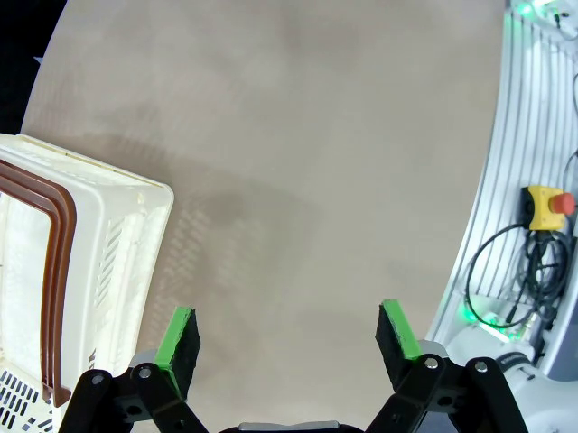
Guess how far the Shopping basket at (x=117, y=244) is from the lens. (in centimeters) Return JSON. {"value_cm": 23.2}
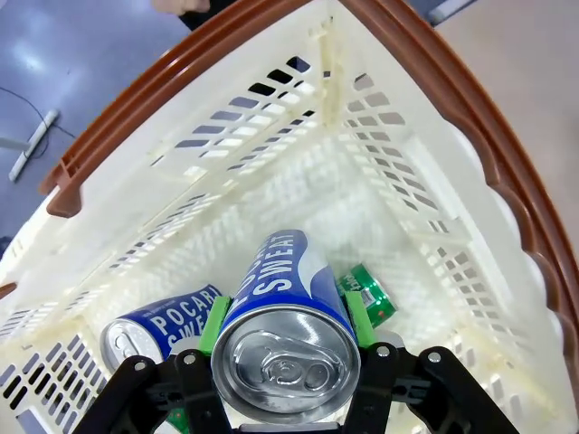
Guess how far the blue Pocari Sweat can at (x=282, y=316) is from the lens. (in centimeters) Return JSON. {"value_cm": 10.9}
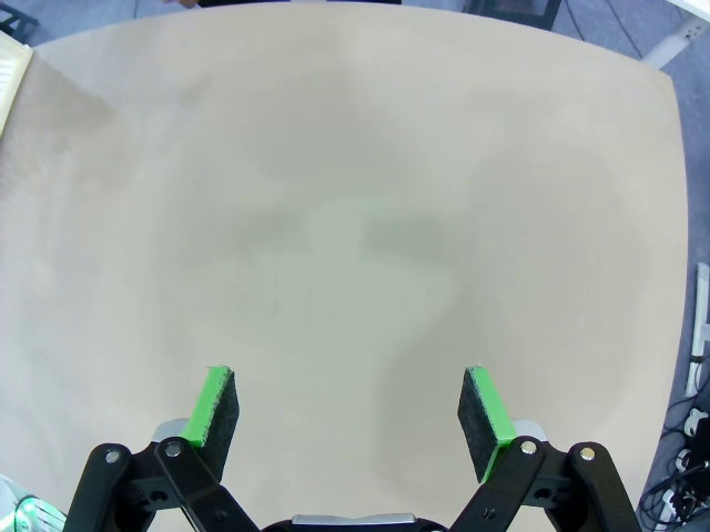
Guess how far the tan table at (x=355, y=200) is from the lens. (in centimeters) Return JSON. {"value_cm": 32.4}
